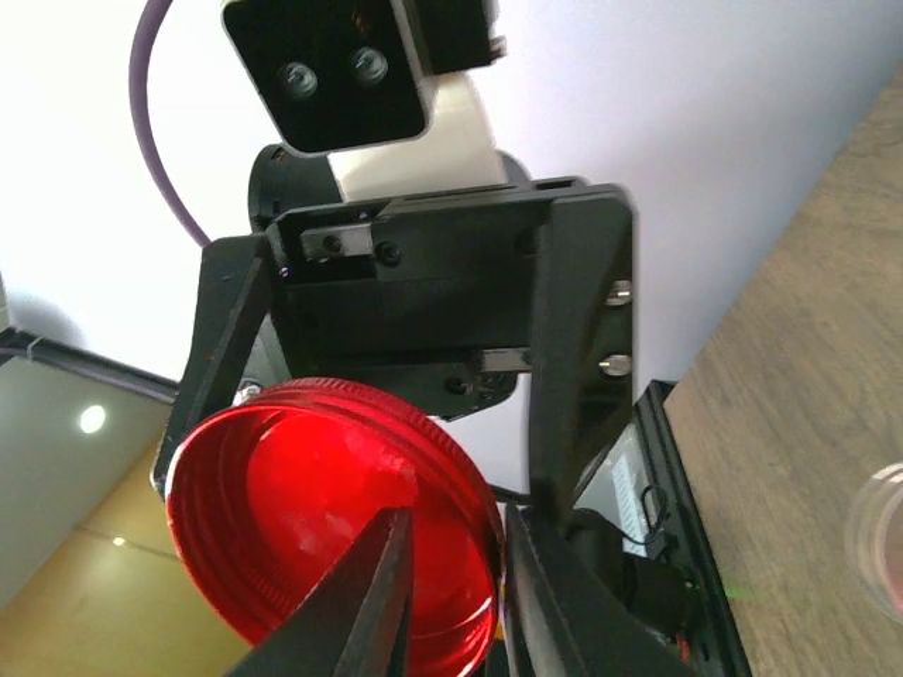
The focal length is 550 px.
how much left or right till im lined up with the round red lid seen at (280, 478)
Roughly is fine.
Looks like 4 centimeters to the left.

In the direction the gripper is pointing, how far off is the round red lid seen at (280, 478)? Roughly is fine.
Around 2 centimeters to go.

